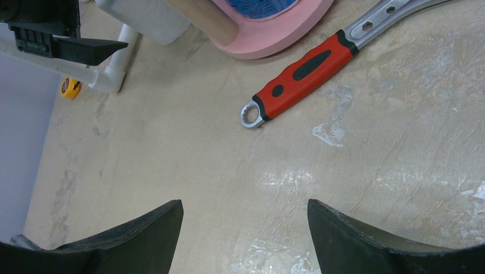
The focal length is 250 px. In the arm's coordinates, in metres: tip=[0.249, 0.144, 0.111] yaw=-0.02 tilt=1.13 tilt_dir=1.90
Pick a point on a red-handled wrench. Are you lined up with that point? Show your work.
Red-handled wrench: pixel (310, 71)
Where the gripper would land if lowered straight down: (309, 204)
Offset right in the picture ≈ 0.019 m
Offset up in the picture ≈ 0.120 m
Picture right, in the arm's axes = (cos(yaw), sin(yaw)) = (cos(-0.02), sin(-0.02)) = (1.000, -0.020)
Picture up, in the arm's axes = (-sin(yaw), cos(yaw)) = (0.020, 1.000)
Move = offset right · picture right + offset up · picture up = 0.019 · (1.000, -0.020) + 0.120 · (0.020, 1.000) = (0.021, 0.120) m
Target = tip + move = (0.249, 0.144) + (0.021, 0.120) = (0.270, 0.264) m
Length of the move = √(0.021² + 0.120²) = 0.122 m
Lined up (within 0.02 m)? 0.122 ≥ 0.02, so no
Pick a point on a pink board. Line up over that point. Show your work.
Pink board: pixel (265, 37)
Where the gripper would land if lowered straight down: (309, 204)
Offset right in the picture ≈ -0.020 m
Offset up in the picture ≈ 0.167 m
Picture right, in the arm's axes = (cos(yaw), sin(yaw)) = (cos(-0.02), sin(-0.02)) = (1.000, -0.020)
Picture up, in the arm's axes = (-sin(yaw), cos(yaw)) = (0.020, 1.000)
Move = offset right · picture right + offset up · picture up = -0.020 · (1.000, -0.020) + 0.167 · (0.020, 1.000) = (-0.017, 0.167) m
Target = tip + move = (0.249, 0.144) + (-0.017, 0.167) = (0.232, 0.311) m
Length of the move = √((-0.017)² + 0.167²) = 0.168 m
Lined up already (within 0.02 m)? 0.168 ≥ 0.02, so no
